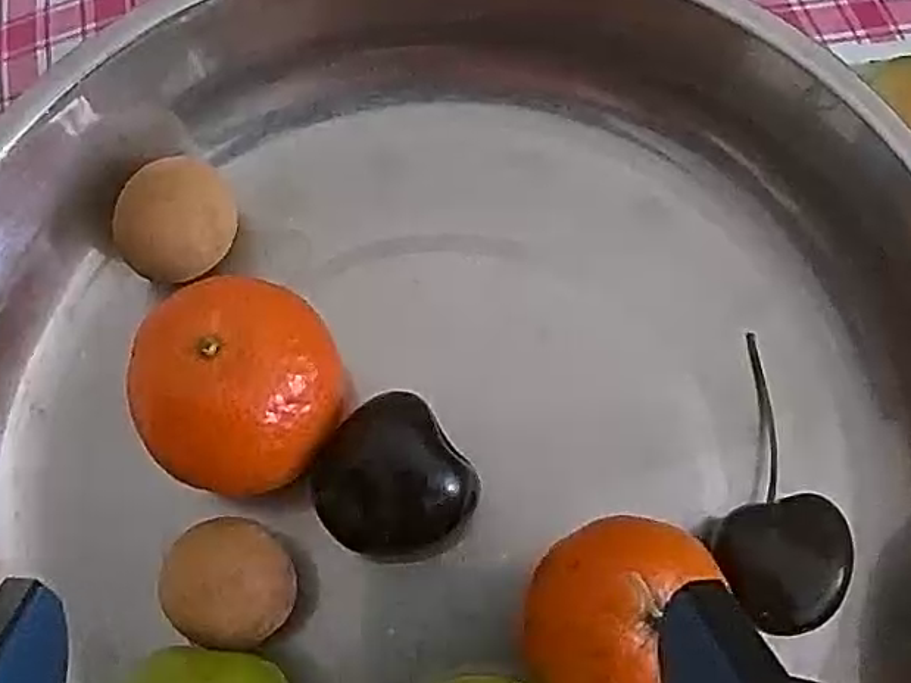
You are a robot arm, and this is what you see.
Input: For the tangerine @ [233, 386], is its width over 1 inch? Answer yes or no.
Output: yes
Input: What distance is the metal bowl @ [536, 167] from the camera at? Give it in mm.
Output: Maybe 193 millimeters.
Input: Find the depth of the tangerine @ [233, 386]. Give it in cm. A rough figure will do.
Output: Estimated at 15 centimeters.
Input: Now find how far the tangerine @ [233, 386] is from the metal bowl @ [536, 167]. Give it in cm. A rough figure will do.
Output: Just about 9 centimeters.
